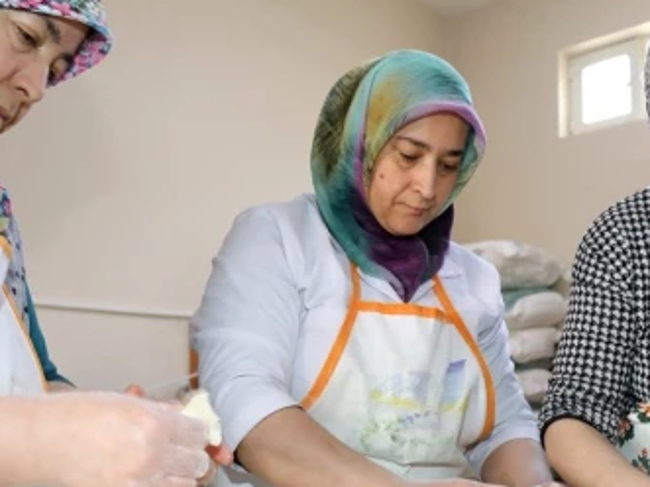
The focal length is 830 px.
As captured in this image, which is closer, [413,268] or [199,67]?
[413,268]

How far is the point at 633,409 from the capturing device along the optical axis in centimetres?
136

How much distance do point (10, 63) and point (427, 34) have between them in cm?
403

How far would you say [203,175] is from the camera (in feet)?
11.8

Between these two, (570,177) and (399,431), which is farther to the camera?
(570,177)

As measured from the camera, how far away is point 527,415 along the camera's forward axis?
5.66 ft

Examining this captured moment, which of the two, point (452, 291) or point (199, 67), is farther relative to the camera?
point (199, 67)

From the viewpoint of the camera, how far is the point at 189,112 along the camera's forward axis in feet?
11.7

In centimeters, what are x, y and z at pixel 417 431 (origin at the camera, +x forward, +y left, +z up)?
(152, -17, -35)

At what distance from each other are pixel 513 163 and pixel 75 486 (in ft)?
13.4

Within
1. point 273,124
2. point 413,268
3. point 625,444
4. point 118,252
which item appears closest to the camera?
point 625,444

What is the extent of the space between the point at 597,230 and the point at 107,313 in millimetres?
2145

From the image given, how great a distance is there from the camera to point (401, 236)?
164 cm

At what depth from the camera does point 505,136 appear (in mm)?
4675

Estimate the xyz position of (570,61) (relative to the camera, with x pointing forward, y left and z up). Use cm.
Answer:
(455, -135, 99)

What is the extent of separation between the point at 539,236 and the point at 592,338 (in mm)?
3126

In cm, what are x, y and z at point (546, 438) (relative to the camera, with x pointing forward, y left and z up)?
(130, -36, -32)

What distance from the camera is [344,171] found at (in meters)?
1.62

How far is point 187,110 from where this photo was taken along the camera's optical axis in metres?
3.56

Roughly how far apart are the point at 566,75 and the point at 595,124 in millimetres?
352

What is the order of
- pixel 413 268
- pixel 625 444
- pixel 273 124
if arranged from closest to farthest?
1. pixel 625 444
2. pixel 413 268
3. pixel 273 124

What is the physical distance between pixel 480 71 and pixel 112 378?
288 centimetres

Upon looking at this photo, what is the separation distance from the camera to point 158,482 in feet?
2.72
